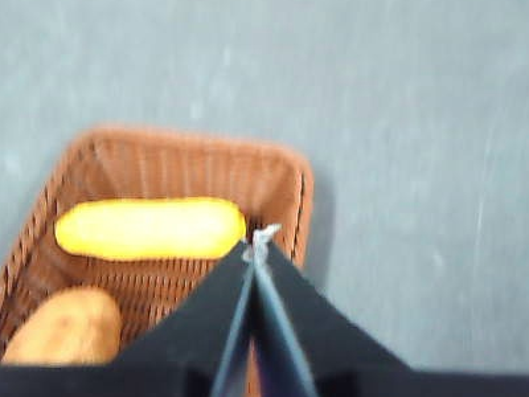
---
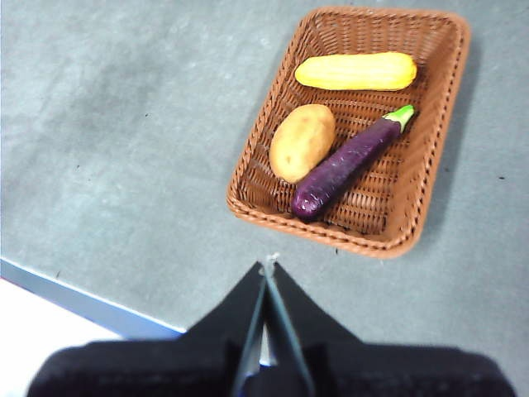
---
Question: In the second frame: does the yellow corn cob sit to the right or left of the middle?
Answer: Right

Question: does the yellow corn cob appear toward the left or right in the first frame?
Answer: Left

